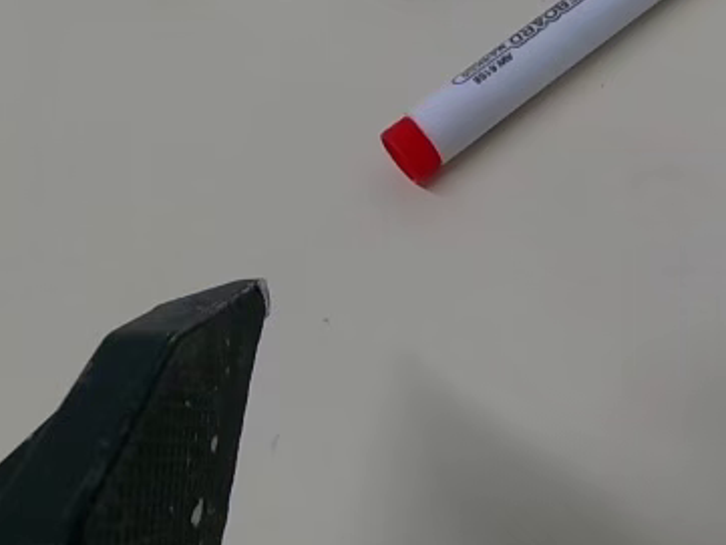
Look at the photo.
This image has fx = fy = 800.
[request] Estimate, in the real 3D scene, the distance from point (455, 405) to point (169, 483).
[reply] 3.3 inches.
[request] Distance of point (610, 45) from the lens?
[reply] 7.3 inches.
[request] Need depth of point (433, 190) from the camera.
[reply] 7.1 inches.
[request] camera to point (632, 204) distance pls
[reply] 6.4 inches.
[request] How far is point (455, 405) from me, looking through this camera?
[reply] 5.9 inches.
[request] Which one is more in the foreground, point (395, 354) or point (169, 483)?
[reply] Point (169, 483).
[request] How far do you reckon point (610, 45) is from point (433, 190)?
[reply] 2.2 inches.
